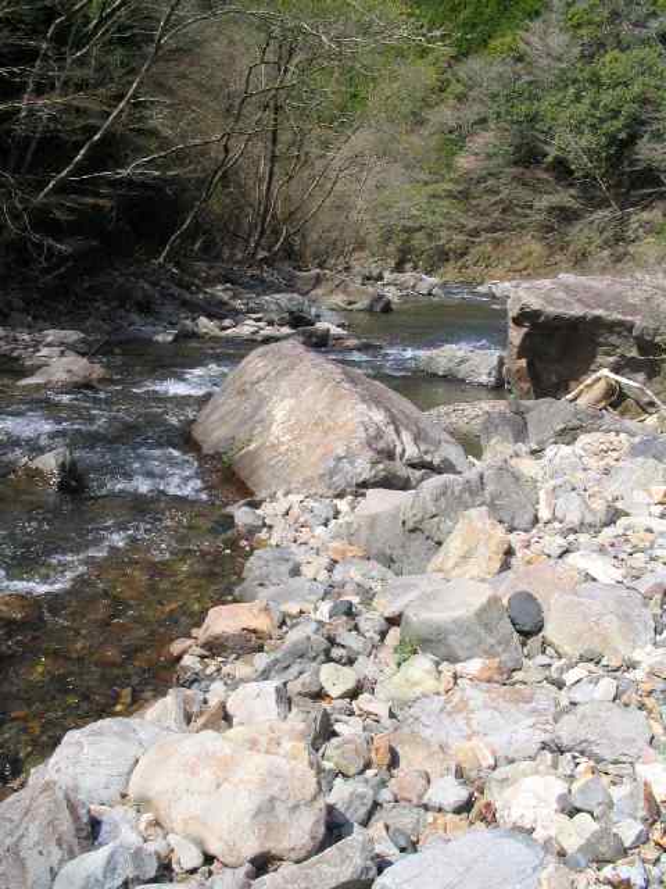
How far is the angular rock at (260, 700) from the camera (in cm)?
309.0
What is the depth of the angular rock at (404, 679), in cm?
329.5
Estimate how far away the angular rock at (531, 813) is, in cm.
245.1
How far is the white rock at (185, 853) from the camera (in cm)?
233.4
